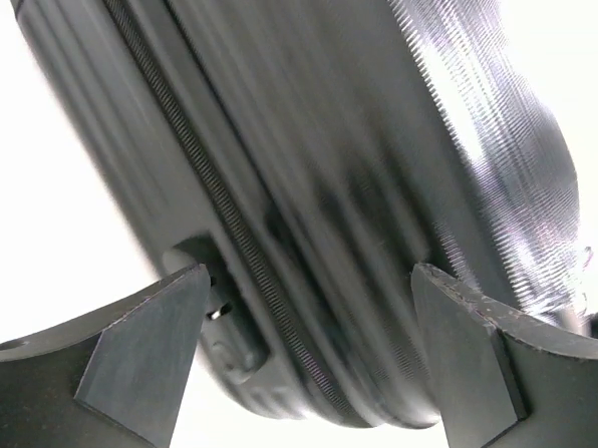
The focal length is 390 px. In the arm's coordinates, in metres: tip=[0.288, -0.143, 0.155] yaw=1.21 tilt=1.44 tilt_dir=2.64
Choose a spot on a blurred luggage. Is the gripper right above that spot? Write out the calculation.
Blurred luggage: pixel (331, 182)
Spot straight below the gripper: (227, 301)
Error right in the image ≈ -0.003 m
Error up in the image ≈ 0.031 m
Image right, in the arm's axes = (cos(yaw), sin(yaw)) = (cos(1.21), sin(1.21)) = (0.353, 0.936)
Image up, in the arm's axes = (-sin(yaw), cos(yaw)) = (-0.936, 0.353)
Move = error right * image right + error up * image up = -0.003 * (0.353, 0.936) + 0.031 * (-0.936, 0.353) = (-0.030, 0.008) m
New position = tip + move = (0.288, -0.143) + (-0.030, 0.008) = (0.258, -0.135) m
Length of the move = sqrt((-0.030)^2 + 0.008^2) = 0.031 m
Lined up (within 0.02 m)? 0.031 >= 0.02, so no
